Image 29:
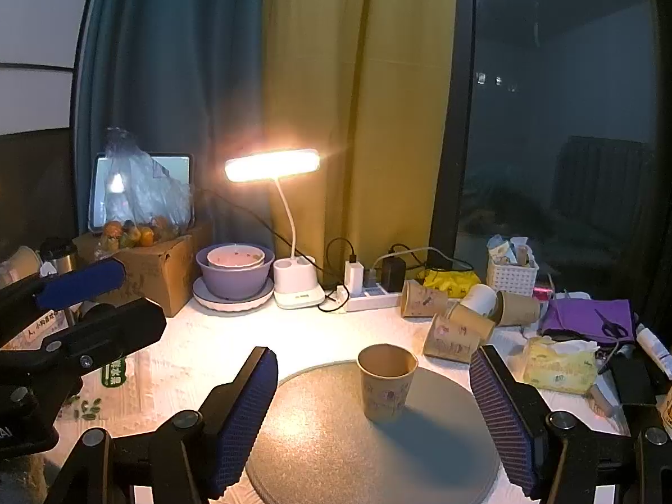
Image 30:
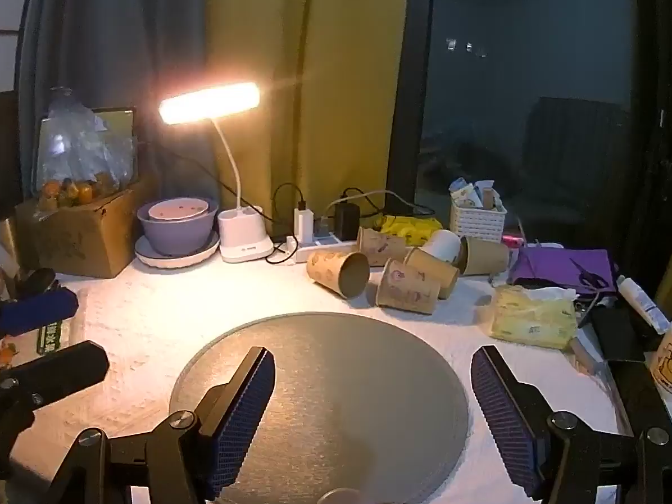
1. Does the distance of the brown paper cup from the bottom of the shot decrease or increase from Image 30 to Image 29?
decrease
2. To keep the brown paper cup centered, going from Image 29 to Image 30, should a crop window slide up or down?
up
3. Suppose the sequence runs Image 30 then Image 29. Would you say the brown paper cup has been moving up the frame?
no
